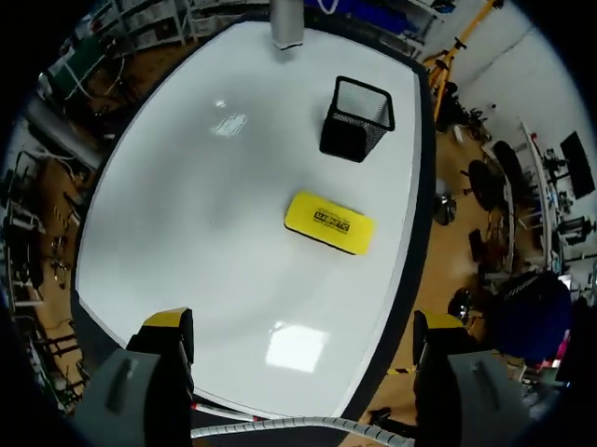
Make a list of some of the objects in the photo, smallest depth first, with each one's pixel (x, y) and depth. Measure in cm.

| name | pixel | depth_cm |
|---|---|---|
| yellow magnetic whiteboard eraser | [311, 215] | 23.9 |
| black mesh pen holder | [359, 114] | 24.6 |

